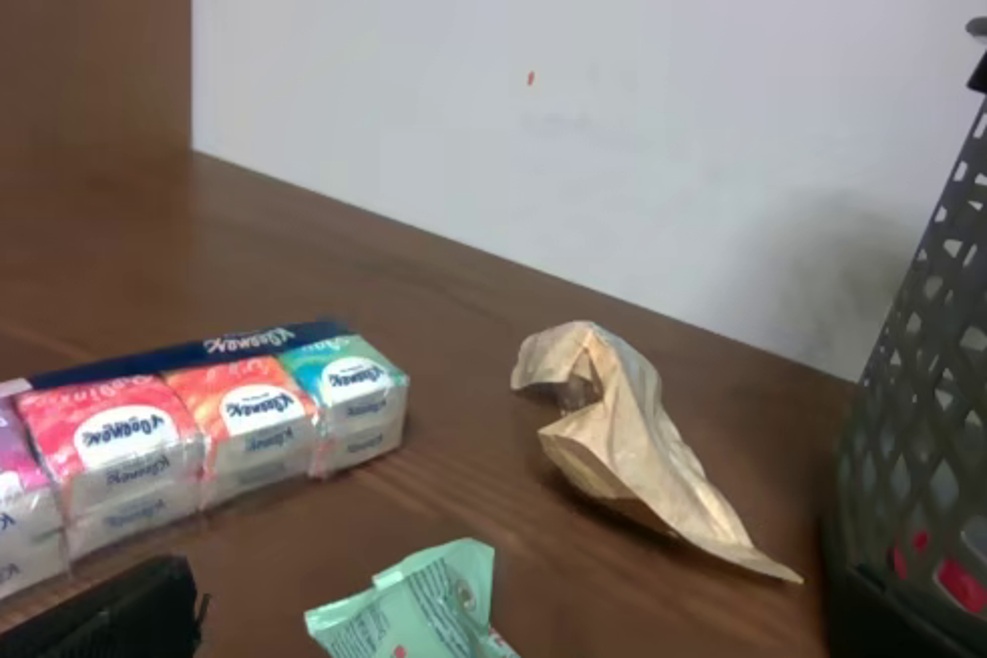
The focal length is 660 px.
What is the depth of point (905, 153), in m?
0.505
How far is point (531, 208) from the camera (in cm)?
62.0
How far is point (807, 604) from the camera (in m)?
0.346
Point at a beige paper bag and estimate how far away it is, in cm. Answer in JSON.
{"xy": [618, 449], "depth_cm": 34.3}
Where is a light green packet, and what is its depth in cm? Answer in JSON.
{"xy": [409, 636], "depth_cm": 23.5}
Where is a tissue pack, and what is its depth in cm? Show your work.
Location: (252, 409)
Endpoints: (231, 363), (268, 484)
Span in pixels = sqrt((268 - 231)**2 + (484 - 363)**2) = 127 px
Real span ~ 6.0 cm
Depth = focal length * real span / span in pixels = 660 * 6.0 / 127 = 31.2 cm
